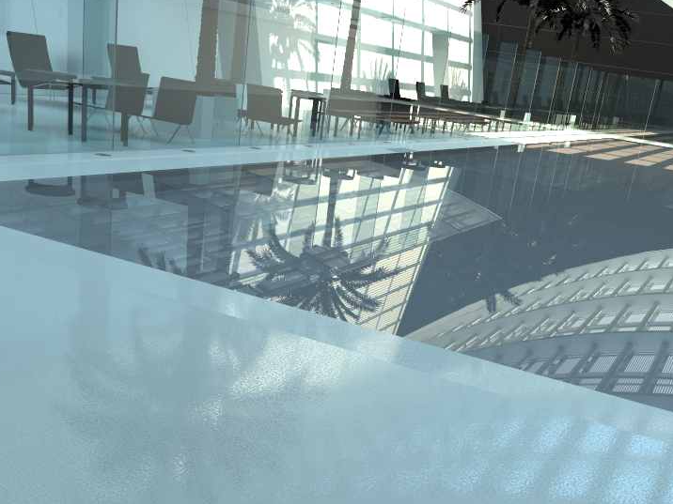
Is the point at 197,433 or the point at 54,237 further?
the point at 54,237

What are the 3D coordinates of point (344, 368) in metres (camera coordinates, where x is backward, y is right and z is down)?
(-4.11, 0.04, 0.59)

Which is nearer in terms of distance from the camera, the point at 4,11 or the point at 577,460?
the point at 577,460

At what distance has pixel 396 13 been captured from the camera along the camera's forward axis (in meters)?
17.3

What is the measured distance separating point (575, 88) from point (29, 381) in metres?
32.6

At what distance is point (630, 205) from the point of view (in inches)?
518

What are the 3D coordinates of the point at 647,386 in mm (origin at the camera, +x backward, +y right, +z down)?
(-4578, 1776, 762)

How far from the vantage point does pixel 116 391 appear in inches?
137

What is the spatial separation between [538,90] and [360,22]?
13.9m

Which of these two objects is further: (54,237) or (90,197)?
(90,197)

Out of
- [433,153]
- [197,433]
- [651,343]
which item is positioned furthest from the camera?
[433,153]

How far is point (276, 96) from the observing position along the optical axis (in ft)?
45.8

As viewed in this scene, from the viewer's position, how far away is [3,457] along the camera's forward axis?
2818mm

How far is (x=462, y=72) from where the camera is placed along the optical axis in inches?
849

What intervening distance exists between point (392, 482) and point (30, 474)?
1.27 metres

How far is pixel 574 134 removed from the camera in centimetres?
3412

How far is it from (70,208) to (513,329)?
403 cm

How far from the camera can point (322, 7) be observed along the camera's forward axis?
1472 centimetres

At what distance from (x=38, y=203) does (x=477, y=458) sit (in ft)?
17.3

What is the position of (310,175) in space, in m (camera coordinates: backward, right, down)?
(-11.38, -0.35, -1.01)

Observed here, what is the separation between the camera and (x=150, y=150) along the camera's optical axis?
1135cm

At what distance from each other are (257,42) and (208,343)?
9.67 meters

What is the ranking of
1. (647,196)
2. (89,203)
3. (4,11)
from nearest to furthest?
(89,203)
(4,11)
(647,196)
